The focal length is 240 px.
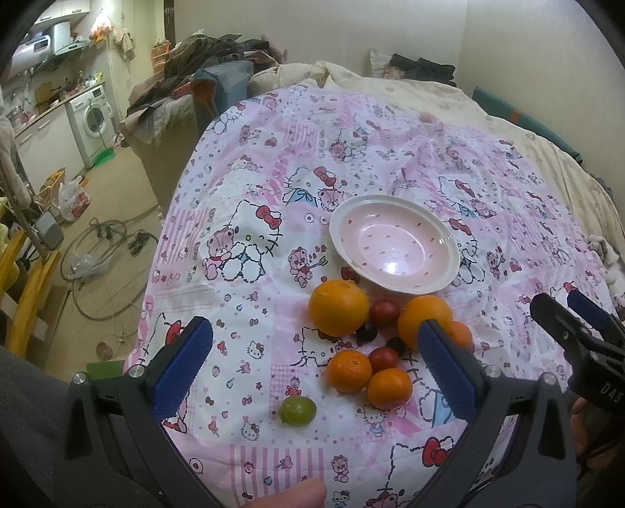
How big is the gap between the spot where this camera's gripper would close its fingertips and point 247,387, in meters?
0.127

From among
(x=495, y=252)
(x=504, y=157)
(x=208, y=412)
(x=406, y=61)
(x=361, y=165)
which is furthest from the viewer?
(x=406, y=61)

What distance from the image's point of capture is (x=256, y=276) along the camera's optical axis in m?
0.276

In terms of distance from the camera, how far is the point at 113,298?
738mm

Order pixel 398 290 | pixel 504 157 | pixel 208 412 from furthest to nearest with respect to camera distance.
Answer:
1. pixel 504 157
2. pixel 398 290
3. pixel 208 412

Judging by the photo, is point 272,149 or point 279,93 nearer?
point 272,149

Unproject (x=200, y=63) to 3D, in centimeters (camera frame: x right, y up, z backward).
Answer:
(-40.9, 67.3, -59.6)

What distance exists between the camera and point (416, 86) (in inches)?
41.58

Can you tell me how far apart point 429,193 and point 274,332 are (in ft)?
1.291

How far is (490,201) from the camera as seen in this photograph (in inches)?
16.49

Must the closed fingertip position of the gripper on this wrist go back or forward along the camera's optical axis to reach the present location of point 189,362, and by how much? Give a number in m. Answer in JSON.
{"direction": "back", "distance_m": 0.050}

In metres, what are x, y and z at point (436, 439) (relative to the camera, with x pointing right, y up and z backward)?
(0.118, -0.182, -0.155)

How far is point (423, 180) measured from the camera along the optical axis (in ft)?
1.562

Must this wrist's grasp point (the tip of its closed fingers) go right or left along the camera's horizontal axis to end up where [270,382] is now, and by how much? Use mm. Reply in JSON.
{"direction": "left", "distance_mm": 41}

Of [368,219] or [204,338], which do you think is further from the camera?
[368,219]

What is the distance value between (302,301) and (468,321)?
0.703 feet

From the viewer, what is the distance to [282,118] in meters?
0.538

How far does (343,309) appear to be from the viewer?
0.743ft

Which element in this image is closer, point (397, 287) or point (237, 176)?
point (397, 287)

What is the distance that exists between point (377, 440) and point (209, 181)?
18.13 inches

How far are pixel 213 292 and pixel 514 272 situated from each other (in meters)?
0.475

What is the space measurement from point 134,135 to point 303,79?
26.93 inches

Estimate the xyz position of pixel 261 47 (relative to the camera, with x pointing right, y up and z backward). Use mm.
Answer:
(-285, 1103, -932)

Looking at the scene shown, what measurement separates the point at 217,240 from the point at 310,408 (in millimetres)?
234

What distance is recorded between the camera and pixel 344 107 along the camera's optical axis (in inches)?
24.80

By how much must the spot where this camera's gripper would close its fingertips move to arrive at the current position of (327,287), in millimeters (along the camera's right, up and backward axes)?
(14, -2, -111)

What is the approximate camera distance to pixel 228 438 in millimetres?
156
